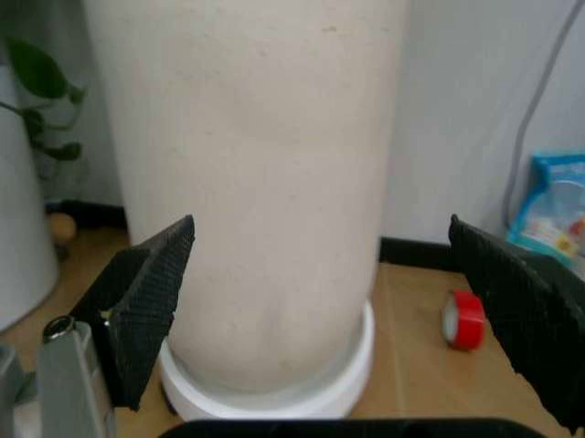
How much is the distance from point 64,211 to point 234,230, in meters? About 0.985 meters apart.
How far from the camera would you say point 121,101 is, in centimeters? Estimated at 30.8 centimeters.
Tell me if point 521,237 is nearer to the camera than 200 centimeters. yes
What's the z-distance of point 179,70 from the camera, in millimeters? The camera is 262 millimeters from point 179,70.
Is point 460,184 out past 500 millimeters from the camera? yes
